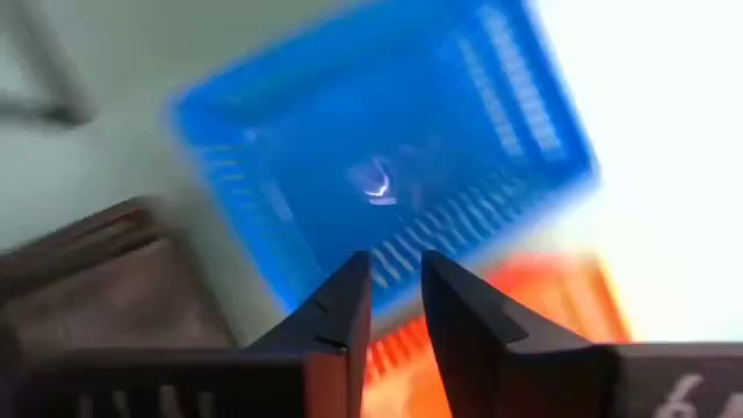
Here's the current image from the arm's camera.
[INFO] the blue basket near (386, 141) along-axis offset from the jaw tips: 0.115 m
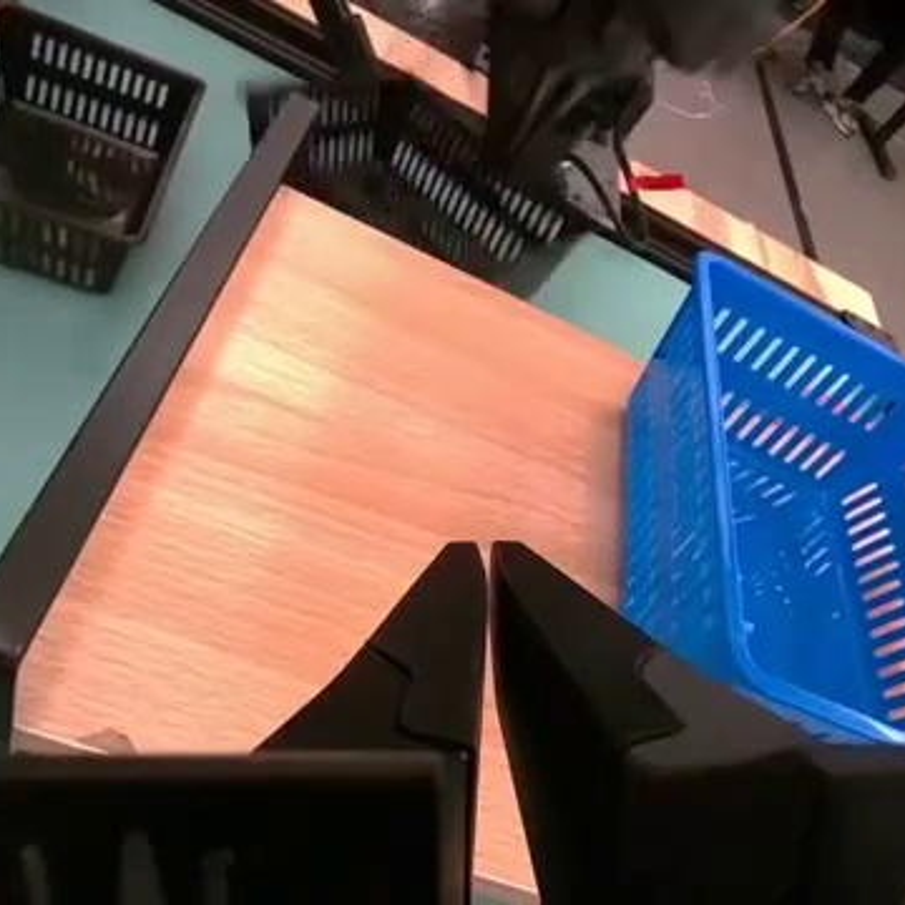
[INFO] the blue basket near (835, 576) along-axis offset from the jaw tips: 0.146 m
